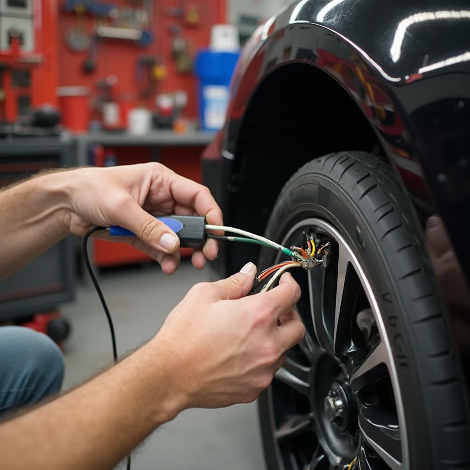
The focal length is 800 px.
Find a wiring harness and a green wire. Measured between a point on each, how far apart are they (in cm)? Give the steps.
Wiring harness: at (293, 252), depth: about 98.7 cm
Green wire: at (254, 242), depth: about 103.4 cm
Offset in the image plane: about 4.8 cm
Depth offset = 103.4 - 98.7 = 4.7 cm
Total distance = sqrt(offset in the image plane^2 + depth offset^2) = sqrt(4.8^2 + 4.7^2) = 6.7 cm
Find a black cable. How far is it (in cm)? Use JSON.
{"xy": [98, 288], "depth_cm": 112.7}
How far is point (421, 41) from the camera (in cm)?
82.6
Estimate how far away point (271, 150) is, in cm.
120.8
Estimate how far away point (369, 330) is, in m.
1.003
